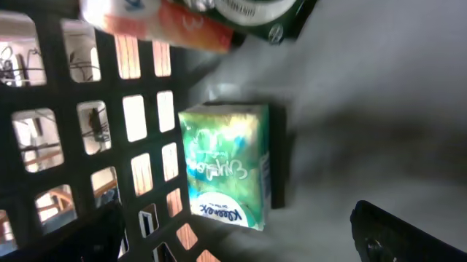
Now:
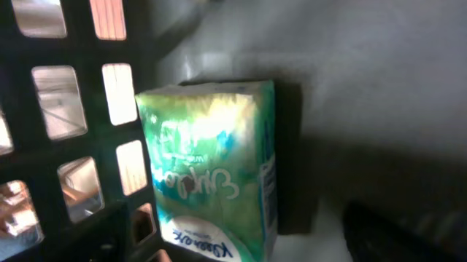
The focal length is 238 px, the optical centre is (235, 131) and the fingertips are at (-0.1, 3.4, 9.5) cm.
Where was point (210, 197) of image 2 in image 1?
[228, 178]
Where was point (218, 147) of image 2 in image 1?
[234, 146]
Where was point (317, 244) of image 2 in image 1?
[298, 212]
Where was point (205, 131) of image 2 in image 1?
[226, 136]
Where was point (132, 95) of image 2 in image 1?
[173, 111]
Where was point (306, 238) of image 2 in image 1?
[290, 209]
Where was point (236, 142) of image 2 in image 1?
[246, 143]
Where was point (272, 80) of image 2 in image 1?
[267, 104]
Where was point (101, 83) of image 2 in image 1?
[156, 104]
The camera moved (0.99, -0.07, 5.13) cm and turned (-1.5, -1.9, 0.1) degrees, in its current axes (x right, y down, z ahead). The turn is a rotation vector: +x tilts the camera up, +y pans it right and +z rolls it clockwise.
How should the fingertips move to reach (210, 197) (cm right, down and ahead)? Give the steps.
Match in image 1: (228, 178)
Lens distortion: small
With the camera's turn undone = (228, 178) rotated by (1.5, 1.9, -0.1) degrees = (236, 172)
Shift in x = 236 - 210 = 26 px
Pixels from centre = 236 - 235 = 1 px
Depth = (focal length * move right - pixels from centre * move ahead) / shift = (238 * 0.99 - 1 * 5.13) / 26 = (235.62 - 5.13) / 26 = 230.49 / 26 = 8.9 cm
Right of the camera = (x - centre x) * depth / focal length = (210 - 235) * 8.9 / 238 = -0.9 cm
Down from the camera = (y - centre y) * depth / focal length = (197 - 131) * 8.9 / 238 = 2.5 cm
From the fingertips = (right, down, depth) - fingertips = (-0.9, 2.5, 8.9) - (-0.1, 3.4, 9.5) = (-0.8, -0.9, -0.6) cm
Between the fingers? maybe
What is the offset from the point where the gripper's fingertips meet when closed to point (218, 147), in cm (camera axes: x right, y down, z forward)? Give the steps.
Match in image 1: (234, 146)
Lens distortion: small
With the camera's turn undone = (234, 146) rotated by (1.5, 1.9, -0.1) degrees = (242, 140)
Shift in x = 242 - 218 = 24 px
Pixels from centre = 242 - 235 = 7 px
Depth = (focal length * move right - pixels from centre * move ahead) / shift = (238 * 0.99 - 7 * 5.13) / 24 = (235.62 - 35.91) / 24 = 199.71 / 24 = 8.3 cm
Right of the camera = (x - centre x) * depth / focal length = (218 - 235) * 8.3 / 238 = -0.6 cm
Down from the camera = (y - centre y) * depth / focal length = (147 - 131) * 8.3 / 238 = 0.6 cm
From the fingertips = (right, down, depth) - fingertips = (-0.6, 0.6, 8.3) - (-0.1, 3.4, 9.5) = (-0.5, -2.8, -1.2) cm
Between the fingers? no
